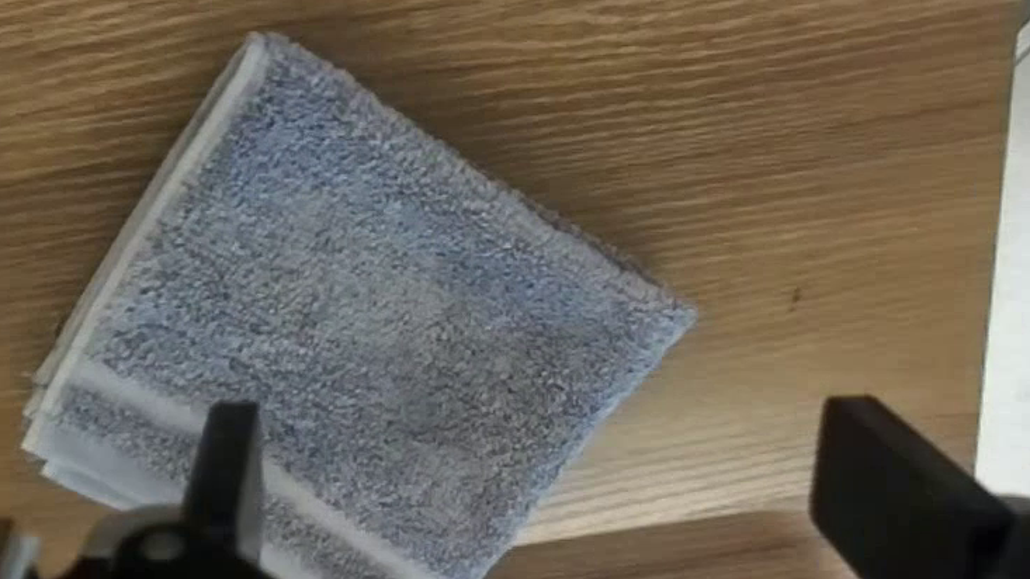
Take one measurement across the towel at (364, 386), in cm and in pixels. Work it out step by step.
Physical size ≈ 17.3 cm
Endpoints: (124, 227), (538, 501)
Size in pixels = sqrt((538 - 124)^2 + (501 - 227)^2) = 496 px
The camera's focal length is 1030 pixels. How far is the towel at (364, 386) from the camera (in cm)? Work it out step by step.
Distance from the camera = focal length * physical size / size in pixels = 1030 * 17.3 / 496 = 35.9 cm
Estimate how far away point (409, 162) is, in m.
0.320
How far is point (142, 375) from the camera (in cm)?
35.9
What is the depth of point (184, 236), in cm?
33.8
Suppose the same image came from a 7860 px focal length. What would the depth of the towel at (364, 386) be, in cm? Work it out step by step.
Distance from the camera = focal length * physical size / size in pixels = 7860 * 17.3 / 496 = 274.1 cm
